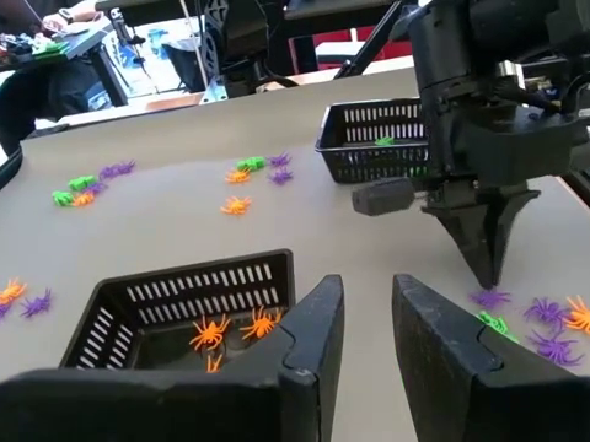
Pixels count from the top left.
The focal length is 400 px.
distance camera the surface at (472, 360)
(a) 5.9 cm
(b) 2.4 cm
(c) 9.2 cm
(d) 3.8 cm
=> a
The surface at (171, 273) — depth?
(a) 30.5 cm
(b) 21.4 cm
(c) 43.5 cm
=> a
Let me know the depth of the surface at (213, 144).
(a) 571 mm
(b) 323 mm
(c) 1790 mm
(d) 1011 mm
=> a
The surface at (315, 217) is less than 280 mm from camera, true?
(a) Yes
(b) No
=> b
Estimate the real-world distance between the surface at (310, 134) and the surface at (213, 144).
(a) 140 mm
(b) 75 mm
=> a
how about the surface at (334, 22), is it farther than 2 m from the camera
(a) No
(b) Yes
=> a
